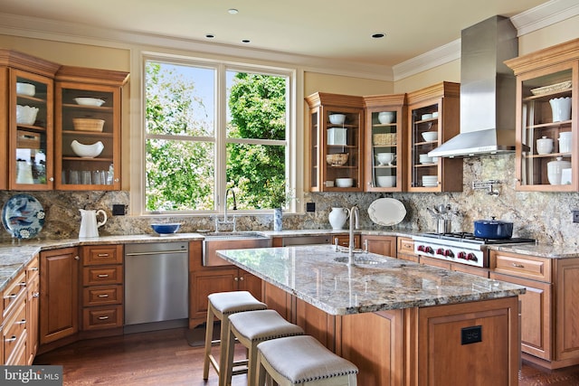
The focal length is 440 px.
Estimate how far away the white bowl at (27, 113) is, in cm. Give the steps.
Opposite edges: (16, 111), (38, 111)
Physical span ~ 19.6 cm
Span in pixels = 38 - 16 = 22 px
Distance = focal length * physical span / span in pixels = 440 * 19.6 / 22 = 392.0 cm
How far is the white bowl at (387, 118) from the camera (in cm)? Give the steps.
Opposite edges: (377, 118), (395, 118)
Physical span ~ 21.0 cm
Span in pixels = 395 - 377 = 18 px
Distance = focal length * physical span / span in pixels = 440 * 21.0 / 18 = 513.3 cm
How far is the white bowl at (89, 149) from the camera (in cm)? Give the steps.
Opposite edges: (70, 145), (104, 147)
Physical span ~ 32.5 cm
Span in pixels = sqrt((104 - 70)**2 + (147 - 145)**2) = 34 px
Distance = focal length * physical span / span in pixels = 440 * 32.5 / 34 = 420.6 cm
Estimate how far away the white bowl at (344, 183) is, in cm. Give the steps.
Opposite edges: (335, 182), (353, 182)
Physical span ~ 22.0 cm
Span in pixels = 353 - 335 = 18 px
Distance = focal length * physical span / span in pixels = 440 * 22.0 / 18 = 537.8 cm
